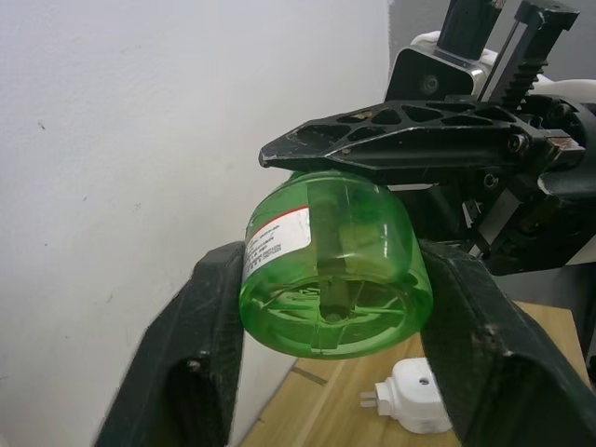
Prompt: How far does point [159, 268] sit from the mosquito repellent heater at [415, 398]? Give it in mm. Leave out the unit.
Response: 258

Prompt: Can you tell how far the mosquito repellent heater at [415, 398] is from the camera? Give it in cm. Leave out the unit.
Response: 33.7

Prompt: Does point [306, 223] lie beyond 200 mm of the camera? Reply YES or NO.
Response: NO

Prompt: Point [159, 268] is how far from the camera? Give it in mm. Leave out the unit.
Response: 285

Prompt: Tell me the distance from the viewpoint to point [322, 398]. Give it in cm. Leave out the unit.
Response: 37.7

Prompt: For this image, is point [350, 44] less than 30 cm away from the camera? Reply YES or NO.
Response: NO

